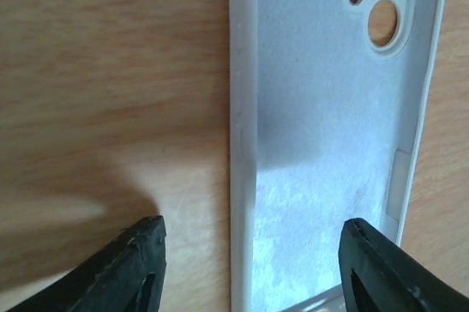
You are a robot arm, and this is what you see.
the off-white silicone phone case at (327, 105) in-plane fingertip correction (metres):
right by 0.025 / up by 0.027
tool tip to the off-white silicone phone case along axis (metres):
0.032
